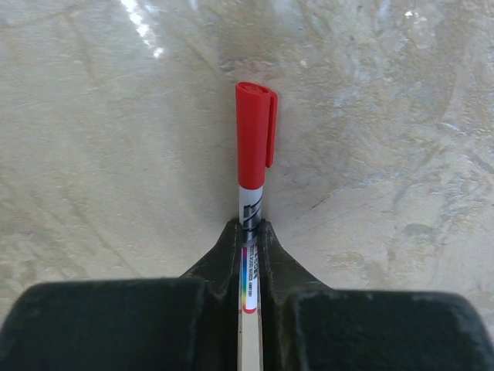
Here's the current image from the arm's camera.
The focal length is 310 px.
The estimated length of the red cap is 40mm.
